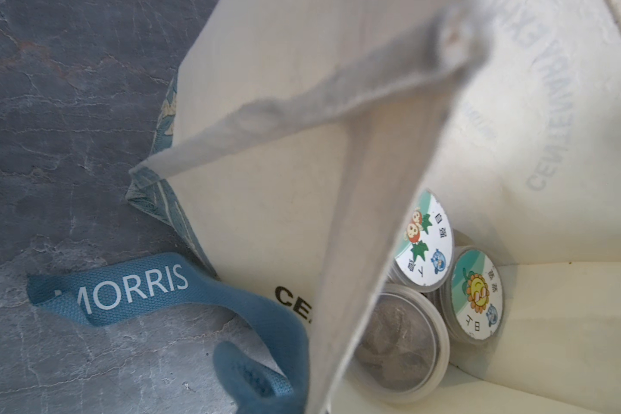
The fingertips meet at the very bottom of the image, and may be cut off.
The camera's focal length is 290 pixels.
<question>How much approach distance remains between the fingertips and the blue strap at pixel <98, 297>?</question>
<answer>Roughly 10.1 cm ahead of the tips.</answer>
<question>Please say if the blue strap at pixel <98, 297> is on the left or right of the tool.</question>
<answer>Hmm, left.</answer>
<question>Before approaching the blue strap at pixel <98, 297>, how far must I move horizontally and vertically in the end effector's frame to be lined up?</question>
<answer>Move 13.0 cm left and 3.1 cm down.</answer>
